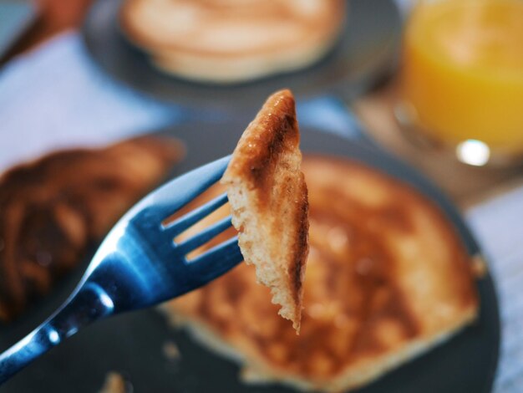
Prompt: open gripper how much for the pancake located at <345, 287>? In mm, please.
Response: 115 mm

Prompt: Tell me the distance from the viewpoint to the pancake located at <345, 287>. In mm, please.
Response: 343 mm

